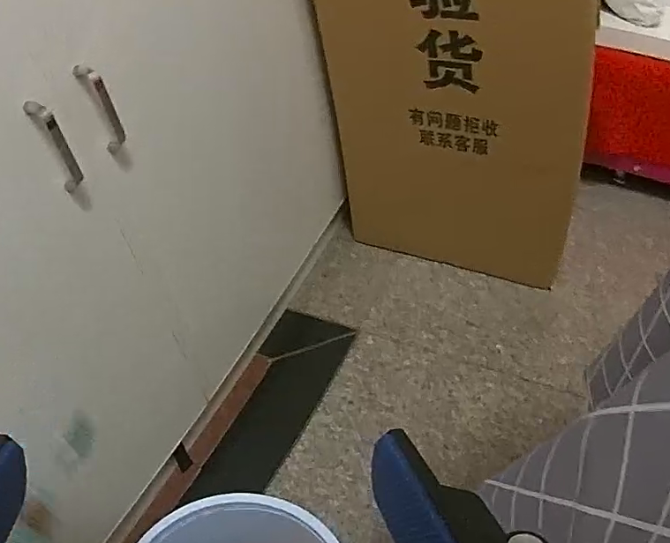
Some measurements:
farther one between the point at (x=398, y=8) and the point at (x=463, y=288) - the point at (x=463, y=288)
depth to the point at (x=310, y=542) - 20.7 inches
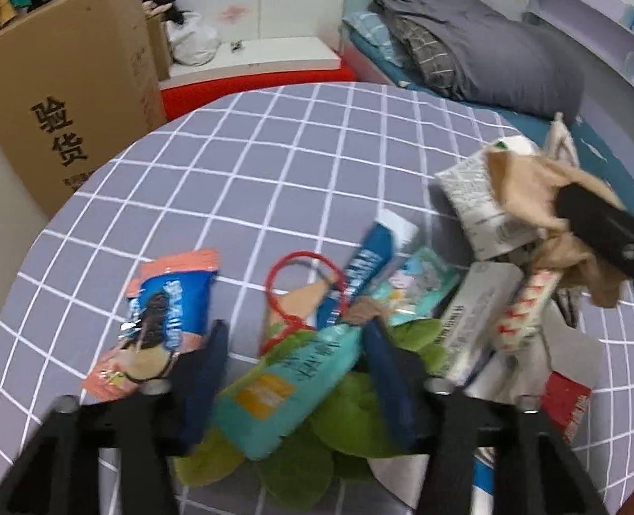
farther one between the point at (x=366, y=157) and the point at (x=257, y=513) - the point at (x=366, y=157)
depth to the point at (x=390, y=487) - 4.2 inches
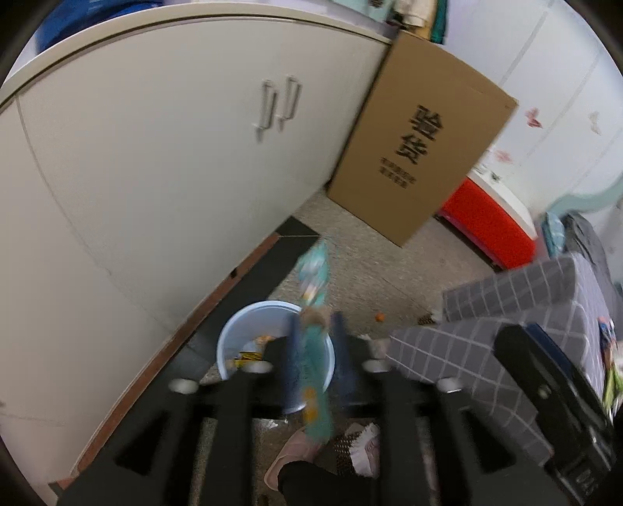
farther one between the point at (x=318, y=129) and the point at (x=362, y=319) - the point at (x=362, y=319)
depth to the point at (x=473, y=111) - 20.1 inches
